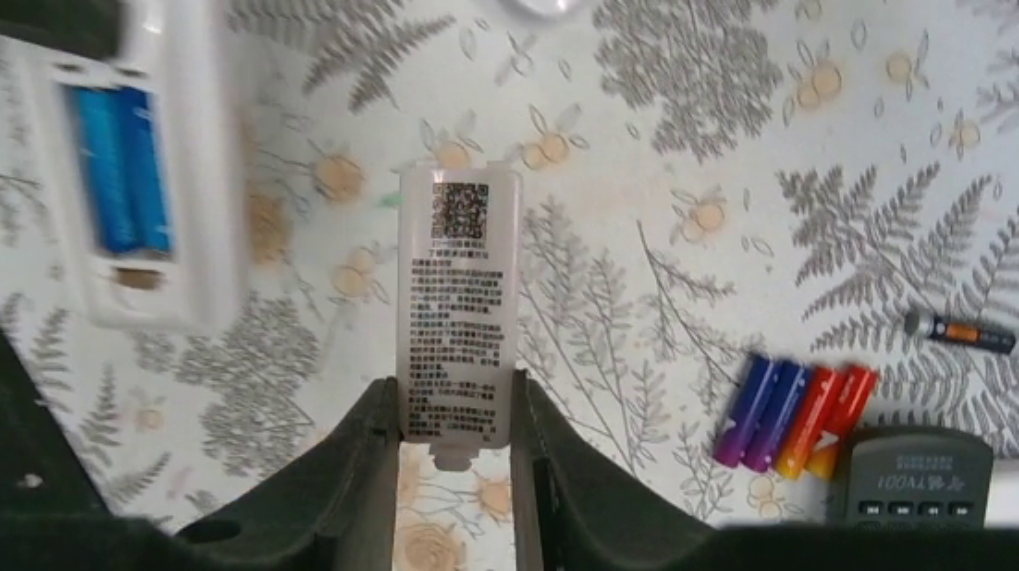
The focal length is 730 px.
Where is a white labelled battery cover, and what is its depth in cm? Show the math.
Location: (459, 294)
Edges: (451, 468), (461, 171)
Apparent size = √((461 - 451)² + (468 - 171)²) = 297 px
Real size ≈ 6.0 cm
Depth = focal length · real size / apparent size = 730 · 6.0 / 297 = 14.7 cm
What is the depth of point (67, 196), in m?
0.175
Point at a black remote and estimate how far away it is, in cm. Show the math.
Location: (918, 479)
Edges: (841, 475), (990, 478)
Apparent size = √((990 - 841)² + (478 - 475)²) = 149 px
Real size ≈ 4.8 cm
Depth = focal length · real size / apparent size = 730 · 4.8 / 149 = 23.5 cm
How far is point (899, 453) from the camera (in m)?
0.242
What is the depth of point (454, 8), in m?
0.257
